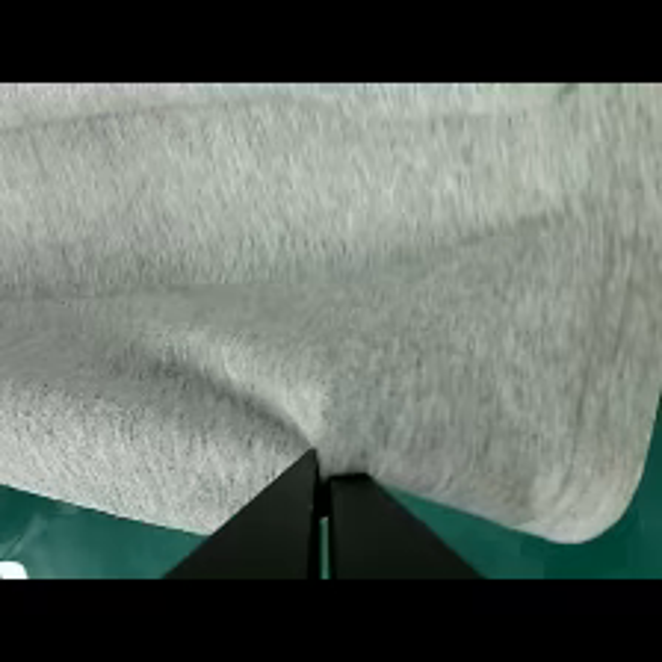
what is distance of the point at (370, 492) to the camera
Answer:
5.4 inches
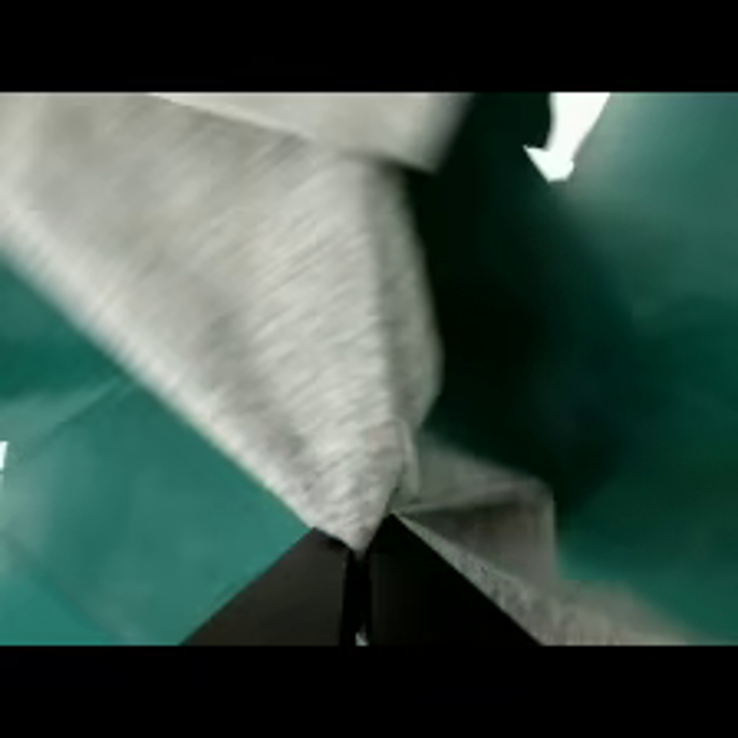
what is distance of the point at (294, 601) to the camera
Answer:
4.6 inches
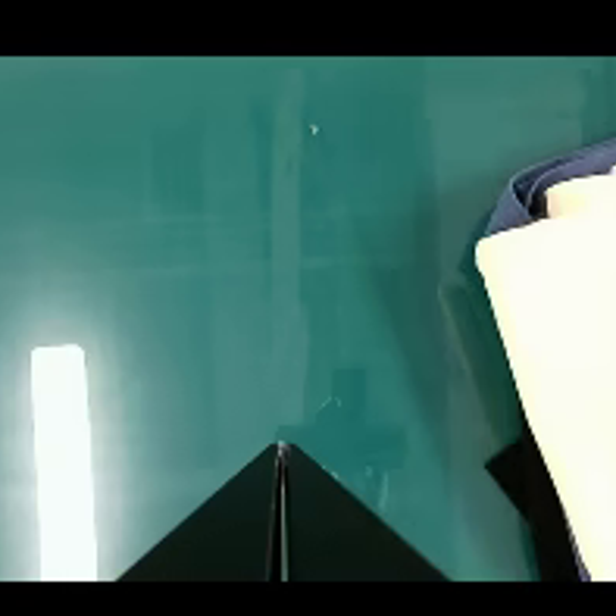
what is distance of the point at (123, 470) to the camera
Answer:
15.9 inches
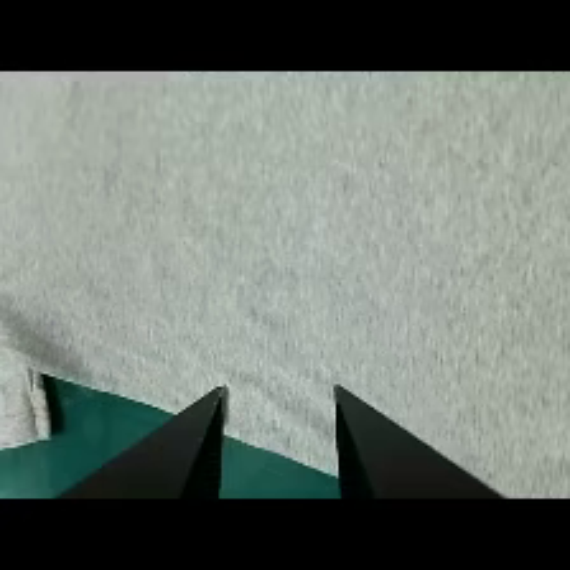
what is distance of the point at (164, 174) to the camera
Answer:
13.1 inches
